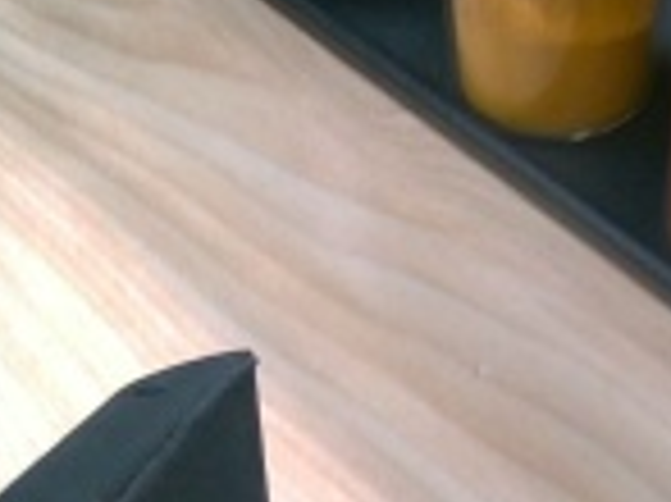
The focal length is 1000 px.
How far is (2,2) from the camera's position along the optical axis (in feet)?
1.190

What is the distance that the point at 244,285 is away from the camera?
0.273m

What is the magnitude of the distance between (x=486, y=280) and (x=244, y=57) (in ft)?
0.383

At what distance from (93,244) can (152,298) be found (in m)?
0.027

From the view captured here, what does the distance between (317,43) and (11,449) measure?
150 mm

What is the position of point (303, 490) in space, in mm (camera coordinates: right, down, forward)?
(-7, 55, 232)

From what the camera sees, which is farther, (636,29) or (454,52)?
(454,52)

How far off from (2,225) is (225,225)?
6.2 cm

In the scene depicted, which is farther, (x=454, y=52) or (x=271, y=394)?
(x=454, y=52)

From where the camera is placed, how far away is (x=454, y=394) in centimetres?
23.9

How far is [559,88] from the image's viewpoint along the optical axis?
25.0cm

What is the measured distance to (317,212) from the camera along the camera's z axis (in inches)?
11.15

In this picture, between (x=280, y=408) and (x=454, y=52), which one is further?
(x=454, y=52)

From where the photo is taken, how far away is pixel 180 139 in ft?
1.018

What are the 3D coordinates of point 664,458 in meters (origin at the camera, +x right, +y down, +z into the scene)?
(0.075, 0.048, 0.217)

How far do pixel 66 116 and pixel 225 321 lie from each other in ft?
0.315

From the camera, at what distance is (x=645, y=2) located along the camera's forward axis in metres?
0.238

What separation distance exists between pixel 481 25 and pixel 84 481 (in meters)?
0.193

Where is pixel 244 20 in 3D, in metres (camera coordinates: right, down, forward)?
(-0.027, -0.073, 0.339)

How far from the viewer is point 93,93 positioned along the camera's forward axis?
0.329 m

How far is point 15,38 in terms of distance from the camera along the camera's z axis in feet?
1.151
